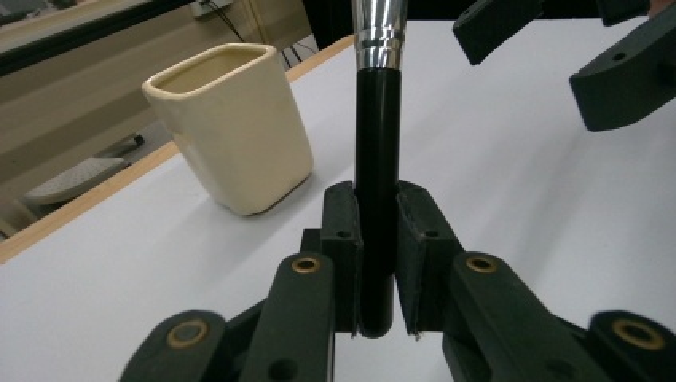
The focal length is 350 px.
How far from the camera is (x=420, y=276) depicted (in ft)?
0.234

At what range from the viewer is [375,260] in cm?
8.9

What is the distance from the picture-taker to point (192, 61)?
0.263 m

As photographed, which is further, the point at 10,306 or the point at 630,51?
the point at 10,306

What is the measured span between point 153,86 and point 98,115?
1.197m

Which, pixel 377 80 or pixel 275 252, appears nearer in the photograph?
pixel 377 80

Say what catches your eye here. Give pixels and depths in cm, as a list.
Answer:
- cream cup (231, 126): 22.3 cm

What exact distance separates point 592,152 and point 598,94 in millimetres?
175

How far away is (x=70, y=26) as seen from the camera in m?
1.030

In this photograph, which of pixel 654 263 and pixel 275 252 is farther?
pixel 275 252

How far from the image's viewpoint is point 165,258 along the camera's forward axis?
0.261 meters

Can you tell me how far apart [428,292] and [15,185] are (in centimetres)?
146.2

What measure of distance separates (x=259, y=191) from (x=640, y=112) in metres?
0.216

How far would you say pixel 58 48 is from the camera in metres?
0.822

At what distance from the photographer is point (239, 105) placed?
222mm

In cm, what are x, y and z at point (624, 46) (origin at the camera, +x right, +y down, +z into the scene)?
(8.1, -4.1, 9.7)

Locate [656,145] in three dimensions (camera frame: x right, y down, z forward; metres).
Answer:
(0.211, -0.030, 0.229)

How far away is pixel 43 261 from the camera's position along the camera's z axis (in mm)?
296
